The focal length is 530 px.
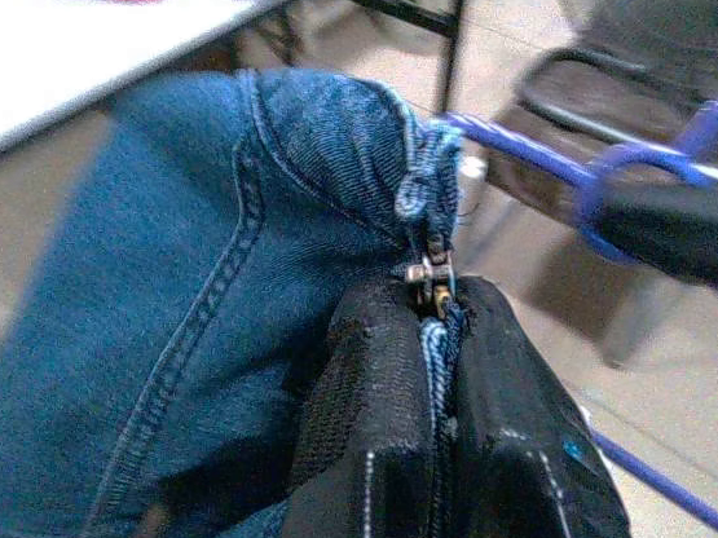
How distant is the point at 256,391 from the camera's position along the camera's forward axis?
10.8cm

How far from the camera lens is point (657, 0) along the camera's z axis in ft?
2.348

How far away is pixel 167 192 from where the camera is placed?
0.105m

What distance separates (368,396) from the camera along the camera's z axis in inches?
2.52

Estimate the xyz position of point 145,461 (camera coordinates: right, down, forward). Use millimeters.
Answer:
(-43, 38, 107)

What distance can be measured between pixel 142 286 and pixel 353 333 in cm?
5.2

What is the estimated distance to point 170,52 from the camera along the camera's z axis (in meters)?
0.410

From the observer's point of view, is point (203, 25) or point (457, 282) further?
point (203, 25)

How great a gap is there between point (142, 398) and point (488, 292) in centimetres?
6.9

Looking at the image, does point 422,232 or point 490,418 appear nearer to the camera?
point 490,418

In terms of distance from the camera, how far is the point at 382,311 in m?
0.078

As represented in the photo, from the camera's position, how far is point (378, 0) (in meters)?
0.868

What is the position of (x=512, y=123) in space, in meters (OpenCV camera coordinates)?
(0.243, -0.230, 0.812)

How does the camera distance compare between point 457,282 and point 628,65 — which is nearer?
point 457,282

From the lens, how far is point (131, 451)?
106 millimetres

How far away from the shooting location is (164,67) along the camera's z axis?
1.310ft

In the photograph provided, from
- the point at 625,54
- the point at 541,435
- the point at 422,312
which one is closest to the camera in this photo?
the point at 541,435

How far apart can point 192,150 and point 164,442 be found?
5.8 centimetres

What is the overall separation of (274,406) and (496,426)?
6.0cm

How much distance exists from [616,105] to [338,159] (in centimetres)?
89.2

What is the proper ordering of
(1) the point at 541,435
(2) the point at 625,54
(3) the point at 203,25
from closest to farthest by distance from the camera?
(1) the point at 541,435, (3) the point at 203,25, (2) the point at 625,54

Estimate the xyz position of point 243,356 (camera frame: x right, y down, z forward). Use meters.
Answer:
(-0.023, 0.017, 0.106)

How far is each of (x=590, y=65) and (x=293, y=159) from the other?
2.973 ft
